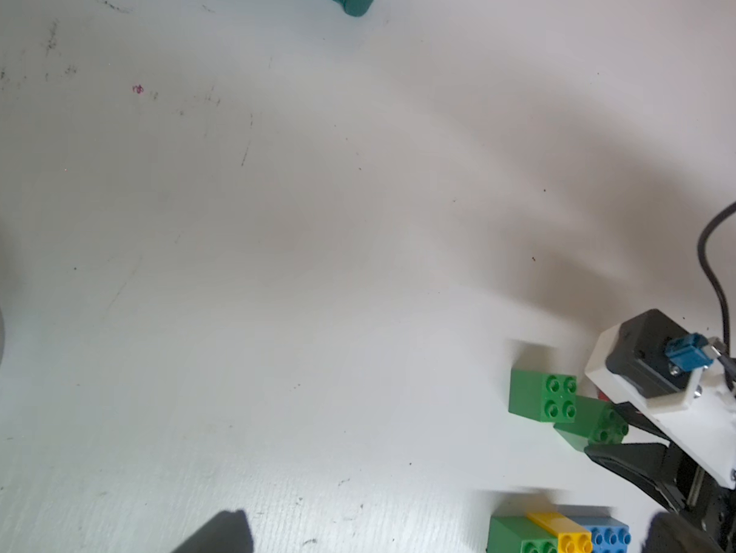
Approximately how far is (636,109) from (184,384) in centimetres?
43.1

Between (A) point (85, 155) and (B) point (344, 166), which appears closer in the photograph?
(A) point (85, 155)

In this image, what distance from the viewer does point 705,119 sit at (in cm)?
39.1

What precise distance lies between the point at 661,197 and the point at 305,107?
33.8cm

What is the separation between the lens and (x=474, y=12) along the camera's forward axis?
0.319 meters

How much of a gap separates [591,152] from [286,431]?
12.74 inches

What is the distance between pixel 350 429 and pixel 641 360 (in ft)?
0.570

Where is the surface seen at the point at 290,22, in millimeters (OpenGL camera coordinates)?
(-44, 147, -278)

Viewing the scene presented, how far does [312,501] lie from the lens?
0.246 meters

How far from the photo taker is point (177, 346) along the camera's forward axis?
0.788 feet

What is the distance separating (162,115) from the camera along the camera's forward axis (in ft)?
0.829

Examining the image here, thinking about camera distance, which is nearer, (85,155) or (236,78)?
(85,155)

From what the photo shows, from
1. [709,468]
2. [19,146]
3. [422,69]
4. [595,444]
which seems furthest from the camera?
[422,69]

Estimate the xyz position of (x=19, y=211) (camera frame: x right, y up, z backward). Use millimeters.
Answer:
(-160, 27, -231)

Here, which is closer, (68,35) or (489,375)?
(68,35)

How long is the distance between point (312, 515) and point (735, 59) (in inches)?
24.60

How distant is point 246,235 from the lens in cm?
25.6

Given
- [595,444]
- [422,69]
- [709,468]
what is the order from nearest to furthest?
[709,468] → [595,444] → [422,69]

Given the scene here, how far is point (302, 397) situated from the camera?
25.2 centimetres

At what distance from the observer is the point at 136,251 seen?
0.791 ft

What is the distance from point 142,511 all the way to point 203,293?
10.8cm

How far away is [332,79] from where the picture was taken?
0.281 meters

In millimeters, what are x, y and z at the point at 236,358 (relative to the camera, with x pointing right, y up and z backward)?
(-71, -44, -246)
